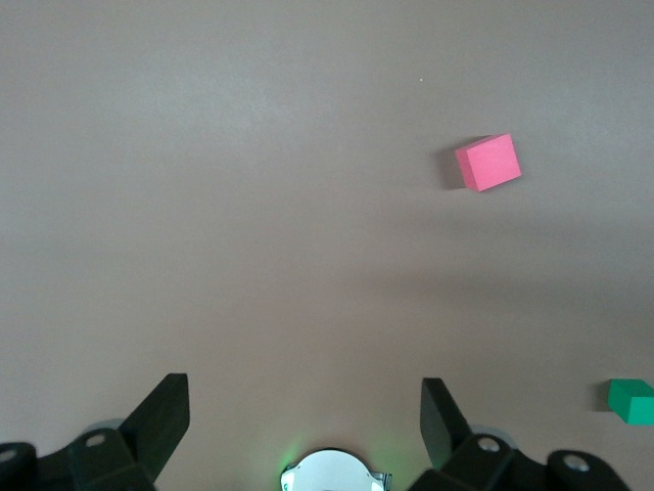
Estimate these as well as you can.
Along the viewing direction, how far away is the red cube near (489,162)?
It's 52.6 centimetres away.

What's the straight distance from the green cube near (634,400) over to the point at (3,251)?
Looks like 105.0 centimetres.

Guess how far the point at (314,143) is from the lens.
It's 59.3 centimetres away.

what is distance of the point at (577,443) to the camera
Roughly 68.4 centimetres from the viewpoint.

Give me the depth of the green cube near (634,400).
The green cube near (634,400) sits about 60.7 centimetres away.

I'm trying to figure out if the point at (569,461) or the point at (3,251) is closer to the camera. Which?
The point at (569,461) sits closer.

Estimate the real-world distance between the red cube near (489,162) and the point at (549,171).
~12.3 centimetres

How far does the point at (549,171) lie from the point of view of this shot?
Estimated at 58.1 centimetres.

